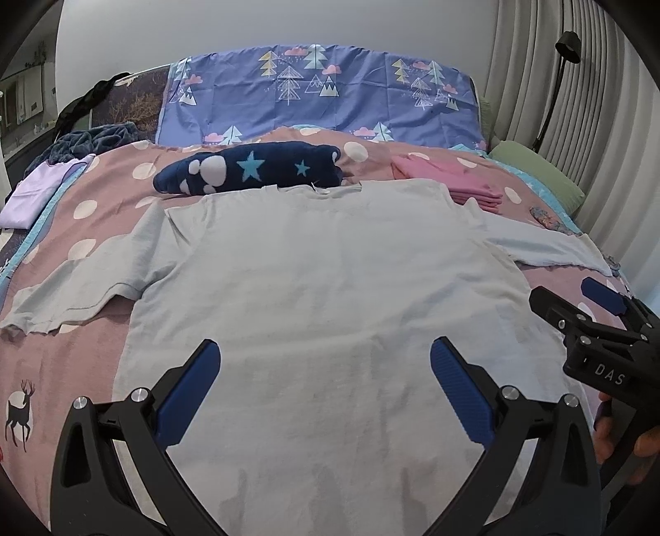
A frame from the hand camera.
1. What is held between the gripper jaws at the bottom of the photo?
Nothing
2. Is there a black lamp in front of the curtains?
Yes
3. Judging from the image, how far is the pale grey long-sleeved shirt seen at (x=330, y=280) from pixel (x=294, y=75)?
38.7 inches
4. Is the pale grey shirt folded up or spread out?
Spread out
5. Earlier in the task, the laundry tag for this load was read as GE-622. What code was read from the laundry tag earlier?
The laundry tag read GE-622.
